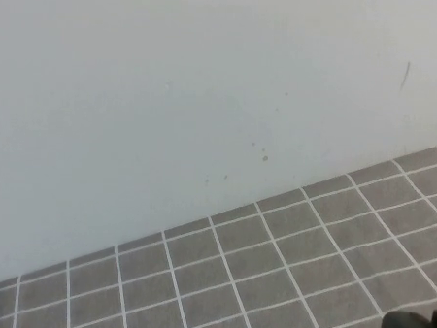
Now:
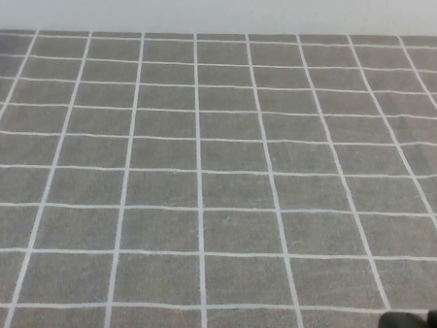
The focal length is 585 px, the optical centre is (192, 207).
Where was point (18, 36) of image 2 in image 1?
[3, 290]
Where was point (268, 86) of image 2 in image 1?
[244, 275]
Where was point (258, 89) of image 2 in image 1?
[236, 282]
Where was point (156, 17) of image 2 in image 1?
[124, 230]
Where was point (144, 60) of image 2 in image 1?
[123, 280]
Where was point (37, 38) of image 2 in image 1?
[20, 286]
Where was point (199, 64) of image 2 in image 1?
[175, 268]
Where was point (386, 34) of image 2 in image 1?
[336, 175]
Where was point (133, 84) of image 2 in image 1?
[120, 315]
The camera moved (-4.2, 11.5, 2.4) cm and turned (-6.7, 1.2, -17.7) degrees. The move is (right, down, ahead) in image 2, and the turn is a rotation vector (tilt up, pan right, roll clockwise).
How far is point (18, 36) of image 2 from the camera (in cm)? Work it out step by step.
Match in image 1: (3, 290)
Lens distortion: small
Corrected for the turn = (3, 290) rotated by (6.7, -1.2, 17.7) degrees = (-16, 159)
Parallax in y = 159 - 36 = 123 px
Pixels from centre = 159 - 207 = -48 px
Depth = (focal length * move down - pixels from centre * move ahead) / parallax = (585 * 11.5 - (-48) * 2.4) / 123 = (6727.5 - (-115.2)) / 123 = 6842.7 / 123 = 55.6 cm
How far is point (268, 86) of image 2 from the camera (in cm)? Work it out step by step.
Match in image 1: (244, 275)
Lens distortion: small
Corrected for the turn = (244, 275) rotated by (6.7, -1.2, 17.7) degrees = (219, 218)
Parallax in y = 218 - 86 = 132 px
Pixels from centre = 218 - 207 = 11 px
Depth = (focal length * move down - pixels from centre * move ahead) / parallax = (585 * 11.5 - 11 * 2.4) / 132 = (6727.5 - 26.4) / 132 = 6701.1 / 132 = 50.8 cm
